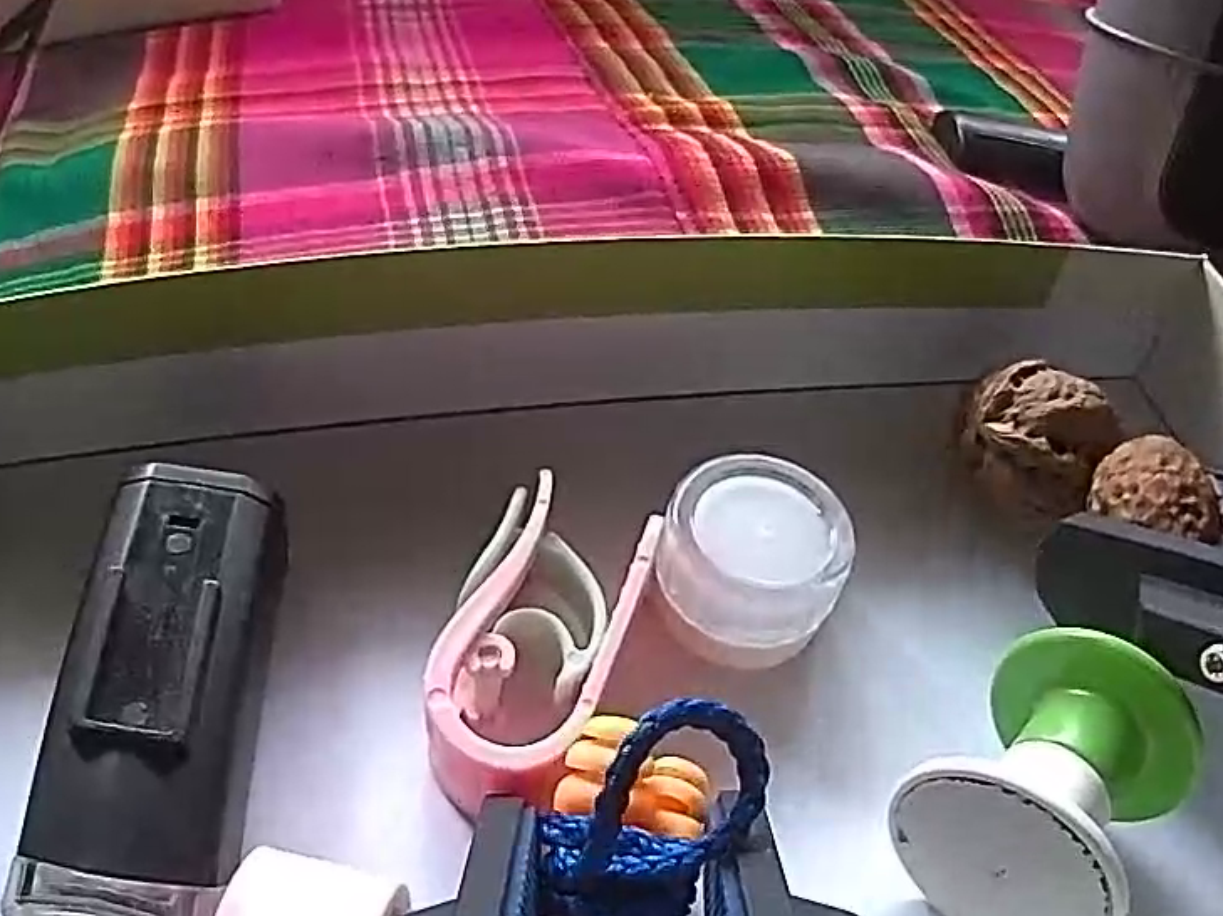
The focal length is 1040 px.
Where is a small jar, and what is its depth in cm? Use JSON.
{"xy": [764, 556], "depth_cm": 14.1}
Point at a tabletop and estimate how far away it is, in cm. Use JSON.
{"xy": [450, 93], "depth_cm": 25.0}
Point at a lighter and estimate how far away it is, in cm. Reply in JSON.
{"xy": [151, 697], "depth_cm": 11.2}
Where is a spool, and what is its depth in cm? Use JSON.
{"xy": [1054, 797], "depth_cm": 10.5}
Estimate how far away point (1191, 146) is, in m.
0.203
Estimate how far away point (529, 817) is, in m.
0.114
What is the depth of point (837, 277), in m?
0.168
